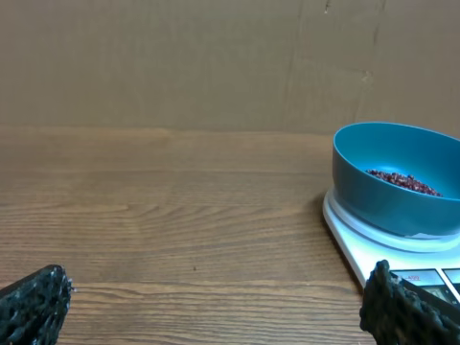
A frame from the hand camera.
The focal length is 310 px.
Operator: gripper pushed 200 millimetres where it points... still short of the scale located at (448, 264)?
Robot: no
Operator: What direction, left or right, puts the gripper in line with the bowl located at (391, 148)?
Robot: right
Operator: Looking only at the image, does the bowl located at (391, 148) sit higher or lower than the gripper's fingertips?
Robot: higher
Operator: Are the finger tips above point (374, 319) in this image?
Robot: yes
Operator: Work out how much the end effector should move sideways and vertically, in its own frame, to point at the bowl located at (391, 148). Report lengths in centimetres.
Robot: 21.9 centimetres to the right; 7.4 centimetres down
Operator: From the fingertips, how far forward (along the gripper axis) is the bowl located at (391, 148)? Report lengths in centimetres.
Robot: ~30.3 centimetres
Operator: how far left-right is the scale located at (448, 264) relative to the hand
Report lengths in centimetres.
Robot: 22.3 centimetres to the right
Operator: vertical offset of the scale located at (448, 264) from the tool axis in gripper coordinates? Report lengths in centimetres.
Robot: 14.0 centimetres down
